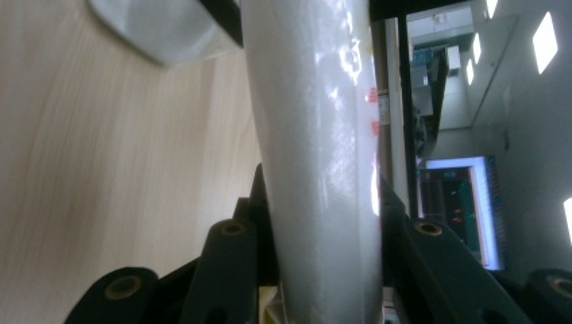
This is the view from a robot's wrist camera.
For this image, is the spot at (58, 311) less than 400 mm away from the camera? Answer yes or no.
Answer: Yes.
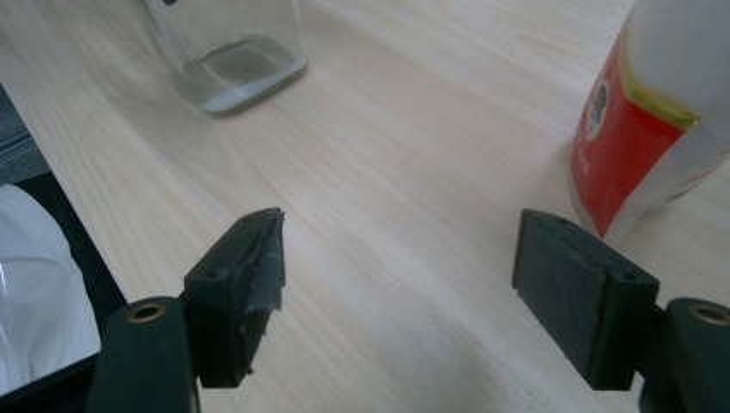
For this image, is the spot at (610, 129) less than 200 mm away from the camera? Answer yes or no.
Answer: Yes.
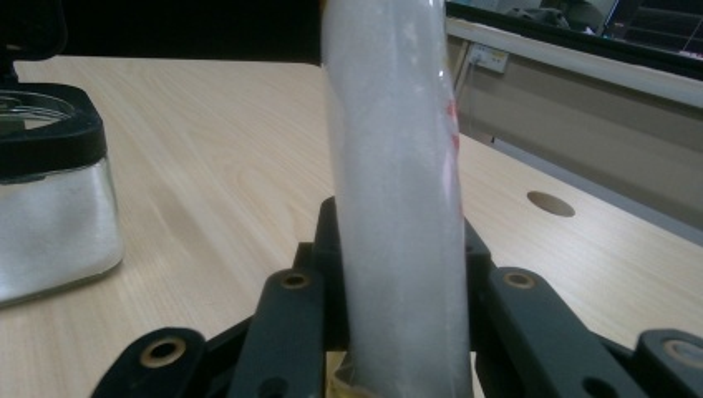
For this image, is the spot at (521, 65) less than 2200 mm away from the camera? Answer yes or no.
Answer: Yes.
